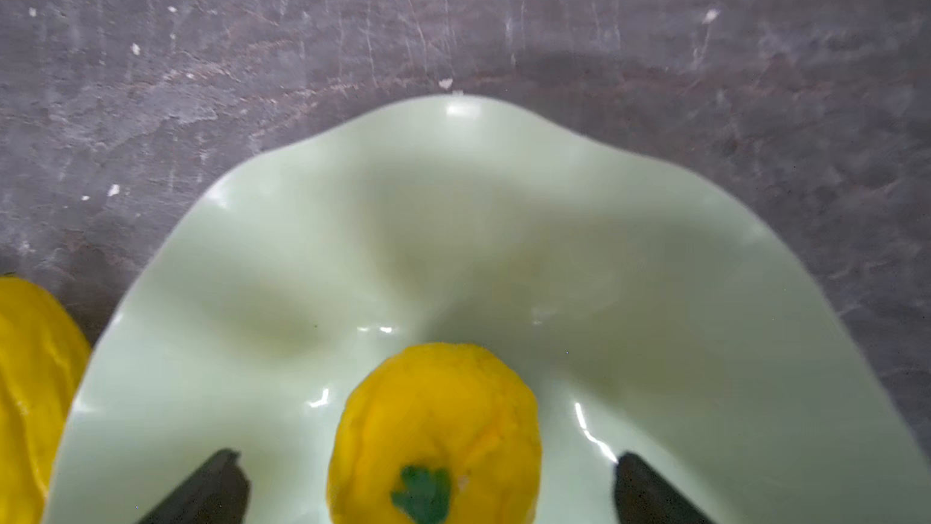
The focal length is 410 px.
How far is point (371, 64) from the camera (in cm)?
18.5
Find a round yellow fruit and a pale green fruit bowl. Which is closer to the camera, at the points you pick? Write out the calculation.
Round yellow fruit: pixel (435, 468), depth ~ 9.9 cm
Pale green fruit bowl: pixel (447, 221), depth ~ 13.1 cm
Comparison: 9.9 < 13.1
Answer: round yellow fruit
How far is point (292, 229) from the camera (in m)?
0.128
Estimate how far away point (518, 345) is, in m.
0.152
